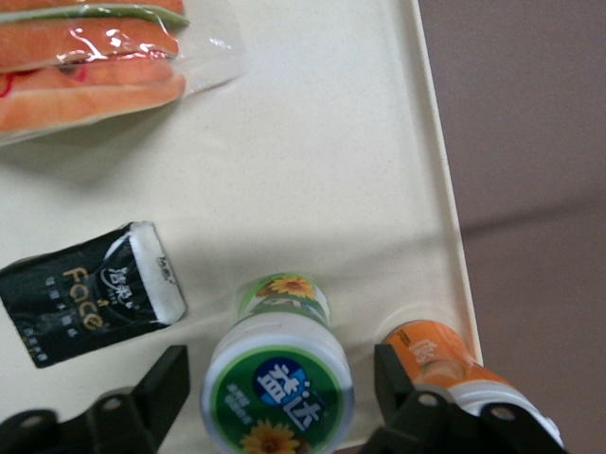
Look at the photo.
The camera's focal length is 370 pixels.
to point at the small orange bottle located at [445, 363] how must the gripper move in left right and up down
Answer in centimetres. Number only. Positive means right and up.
(+7.2, -1.0)
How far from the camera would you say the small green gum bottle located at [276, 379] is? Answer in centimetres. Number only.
12.1
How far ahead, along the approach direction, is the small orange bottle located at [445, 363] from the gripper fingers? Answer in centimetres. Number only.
0.9
